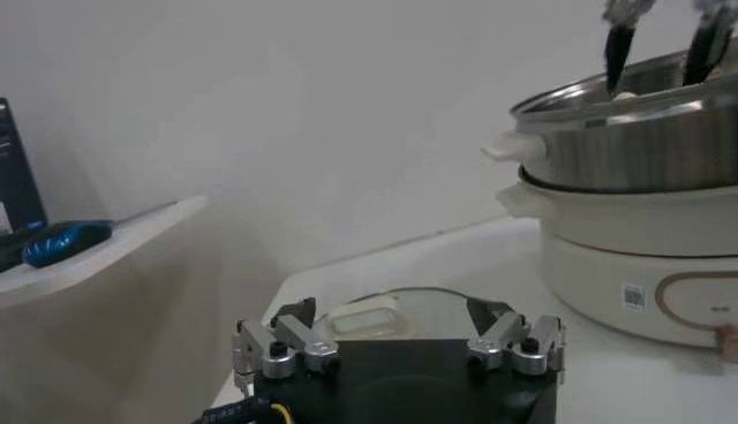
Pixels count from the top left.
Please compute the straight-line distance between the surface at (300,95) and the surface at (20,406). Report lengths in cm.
100.5 centimeters.

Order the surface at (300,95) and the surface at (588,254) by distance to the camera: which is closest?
The surface at (588,254).

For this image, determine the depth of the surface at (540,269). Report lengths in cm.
50.5 centimeters.

